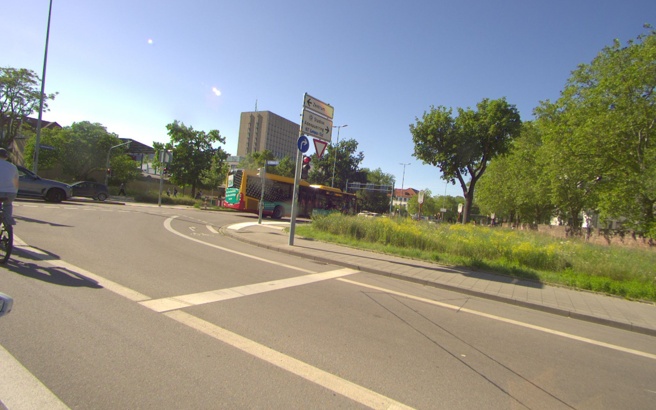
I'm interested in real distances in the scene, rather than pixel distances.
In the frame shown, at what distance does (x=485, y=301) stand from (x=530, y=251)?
17.0ft

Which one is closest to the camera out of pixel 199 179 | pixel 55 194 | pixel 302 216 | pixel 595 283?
pixel 595 283

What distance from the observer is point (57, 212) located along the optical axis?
46.5ft

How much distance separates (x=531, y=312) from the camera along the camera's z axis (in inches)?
281

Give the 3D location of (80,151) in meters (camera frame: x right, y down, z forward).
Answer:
(-27.02, -6.59, 36.55)

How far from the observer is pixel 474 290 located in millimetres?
8087

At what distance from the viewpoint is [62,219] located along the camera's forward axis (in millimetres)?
12298

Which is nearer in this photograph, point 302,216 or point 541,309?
point 541,309

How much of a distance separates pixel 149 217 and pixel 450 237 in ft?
46.6

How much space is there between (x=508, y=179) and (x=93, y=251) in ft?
162

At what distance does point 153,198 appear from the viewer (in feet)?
129

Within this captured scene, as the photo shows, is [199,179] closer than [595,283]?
No

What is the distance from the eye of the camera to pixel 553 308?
7.27 m

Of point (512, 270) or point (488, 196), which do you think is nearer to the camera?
point (512, 270)

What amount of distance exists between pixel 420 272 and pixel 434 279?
2.70 ft

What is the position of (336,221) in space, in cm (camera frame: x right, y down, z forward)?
(33, 31, 1582)

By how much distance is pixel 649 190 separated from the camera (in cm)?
2758

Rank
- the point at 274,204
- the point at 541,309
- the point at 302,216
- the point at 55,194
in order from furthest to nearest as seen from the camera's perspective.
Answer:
the point at 302,216 > the point at 274,204 > the point at 55,194 > the point at 541,309

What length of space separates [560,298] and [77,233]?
42.8ft

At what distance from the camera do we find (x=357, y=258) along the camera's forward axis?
36.0 feet

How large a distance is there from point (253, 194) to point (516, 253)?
16969 millimetres

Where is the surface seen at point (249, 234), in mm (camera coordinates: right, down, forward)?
(-3404, 826, 14425)

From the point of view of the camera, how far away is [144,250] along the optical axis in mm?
8502
